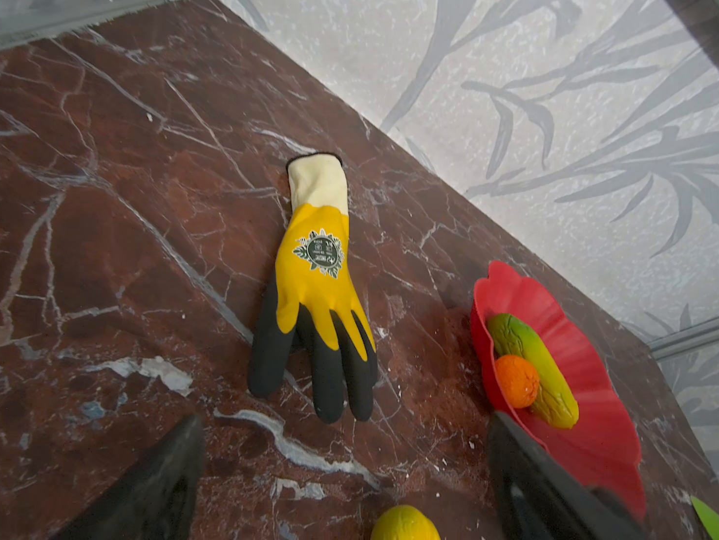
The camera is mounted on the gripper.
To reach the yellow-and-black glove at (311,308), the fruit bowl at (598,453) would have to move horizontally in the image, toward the left.
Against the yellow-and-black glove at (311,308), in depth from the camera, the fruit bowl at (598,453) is farther.
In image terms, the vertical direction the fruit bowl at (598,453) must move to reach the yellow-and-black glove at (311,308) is up.
